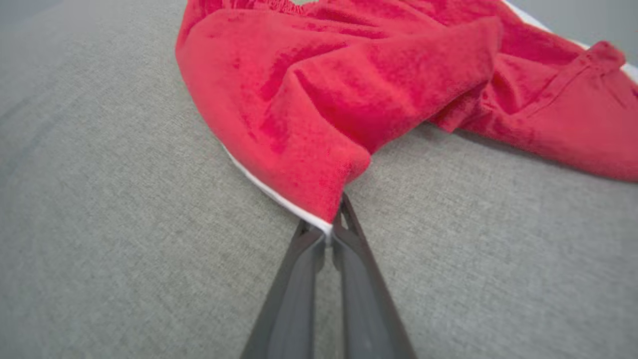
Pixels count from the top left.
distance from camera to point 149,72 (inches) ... 7.7
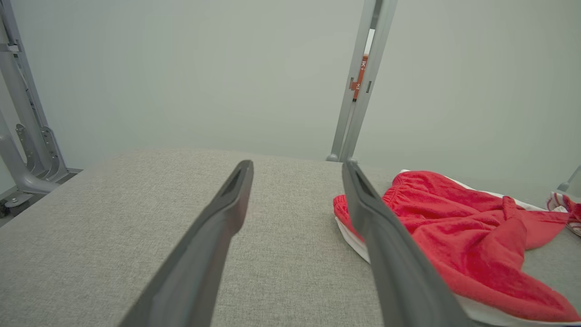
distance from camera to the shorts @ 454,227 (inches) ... 10.3
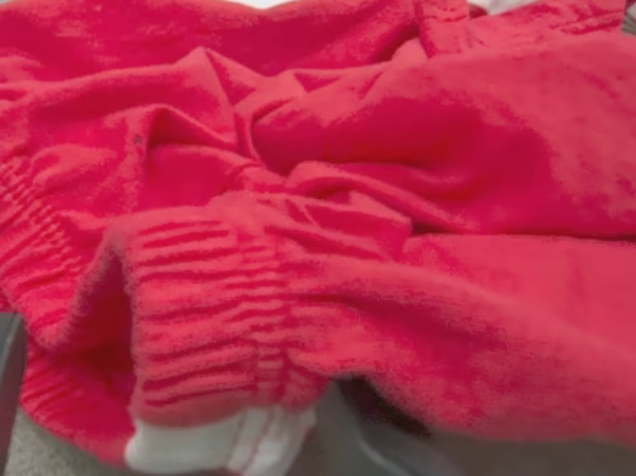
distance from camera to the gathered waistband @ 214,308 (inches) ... 3.8
